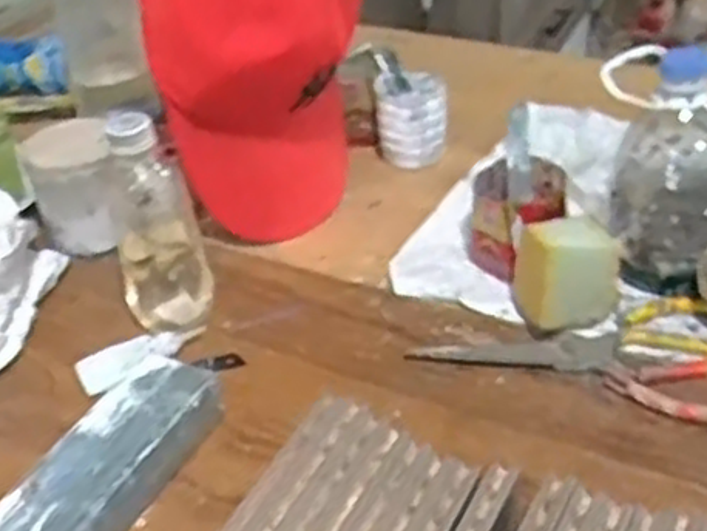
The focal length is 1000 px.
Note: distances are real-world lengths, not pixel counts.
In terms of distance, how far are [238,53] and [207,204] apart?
14.7cm

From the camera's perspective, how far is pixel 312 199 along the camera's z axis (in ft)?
2.828

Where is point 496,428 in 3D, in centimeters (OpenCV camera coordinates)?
(9.1, 10.4, 63.9)

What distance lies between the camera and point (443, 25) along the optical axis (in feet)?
5.581

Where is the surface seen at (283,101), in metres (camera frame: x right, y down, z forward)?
(-0.053, -0.125, 0.755)

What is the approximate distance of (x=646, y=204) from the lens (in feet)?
2.334

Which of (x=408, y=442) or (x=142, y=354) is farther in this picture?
(x=142, y=354)

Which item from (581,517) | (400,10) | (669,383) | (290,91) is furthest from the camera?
(400,10)

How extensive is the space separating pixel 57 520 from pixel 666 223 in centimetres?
45.0

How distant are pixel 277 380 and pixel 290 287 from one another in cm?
11.2

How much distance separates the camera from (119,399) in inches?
25.07

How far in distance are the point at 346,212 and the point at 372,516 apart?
38.1cm

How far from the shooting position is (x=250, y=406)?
67.6cm

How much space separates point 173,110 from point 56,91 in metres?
0.389

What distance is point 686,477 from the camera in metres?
0.593

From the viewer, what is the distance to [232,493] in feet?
2.004

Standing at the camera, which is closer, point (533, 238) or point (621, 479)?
point (621, 479)

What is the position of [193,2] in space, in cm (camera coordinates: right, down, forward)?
(-11.2, -18.4, 69.4)

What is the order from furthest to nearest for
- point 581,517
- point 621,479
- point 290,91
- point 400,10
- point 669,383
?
point 400,10 > point 290,91 > point 669,383 > point 621,479 > point 581,517

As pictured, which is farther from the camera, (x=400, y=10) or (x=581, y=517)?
(x=400, y=10)

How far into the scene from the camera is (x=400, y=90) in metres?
0.908

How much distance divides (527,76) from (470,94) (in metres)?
0.065

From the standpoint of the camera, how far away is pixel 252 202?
0.814 metres
